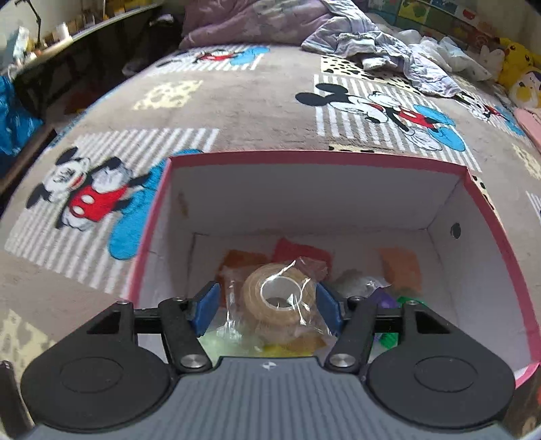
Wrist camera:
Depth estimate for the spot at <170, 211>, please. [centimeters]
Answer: 18.4 cm
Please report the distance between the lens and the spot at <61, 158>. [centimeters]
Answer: 36.9 cm
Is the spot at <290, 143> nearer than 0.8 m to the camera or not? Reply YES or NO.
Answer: YES
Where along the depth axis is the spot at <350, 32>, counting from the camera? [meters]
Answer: 0.661 m
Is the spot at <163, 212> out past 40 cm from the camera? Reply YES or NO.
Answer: NO
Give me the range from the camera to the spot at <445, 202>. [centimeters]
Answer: 22.6 cm
